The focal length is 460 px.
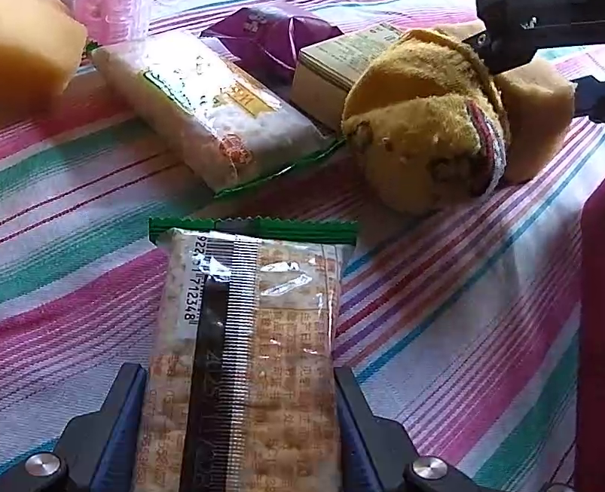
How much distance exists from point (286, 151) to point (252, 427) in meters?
0.097

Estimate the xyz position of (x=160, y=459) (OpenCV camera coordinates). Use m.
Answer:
(-0.030, 0.047, 0.091)

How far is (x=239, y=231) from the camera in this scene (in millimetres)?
129

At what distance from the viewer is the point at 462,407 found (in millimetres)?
133

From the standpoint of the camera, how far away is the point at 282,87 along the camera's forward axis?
0.208m

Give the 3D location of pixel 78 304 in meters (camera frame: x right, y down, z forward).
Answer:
(-0.065, 0.017, 0.124)

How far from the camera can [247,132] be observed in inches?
6.15

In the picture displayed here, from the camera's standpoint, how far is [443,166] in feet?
0.465

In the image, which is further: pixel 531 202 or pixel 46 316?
pixel 531 202

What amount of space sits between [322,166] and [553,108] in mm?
106

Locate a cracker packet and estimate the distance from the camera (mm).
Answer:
[246,407], 100 mm

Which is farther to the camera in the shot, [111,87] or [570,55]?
[570,55]

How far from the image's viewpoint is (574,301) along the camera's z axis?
17.2cm

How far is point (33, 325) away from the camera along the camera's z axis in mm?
116

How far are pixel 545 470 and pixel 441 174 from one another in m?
0.104

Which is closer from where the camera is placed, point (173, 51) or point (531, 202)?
point (173, 51)

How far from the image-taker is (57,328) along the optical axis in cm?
11.8

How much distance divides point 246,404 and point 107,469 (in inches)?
1.43

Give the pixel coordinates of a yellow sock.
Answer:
(427, 129)

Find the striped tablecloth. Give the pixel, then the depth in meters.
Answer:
[5, 272], 0.123 meters
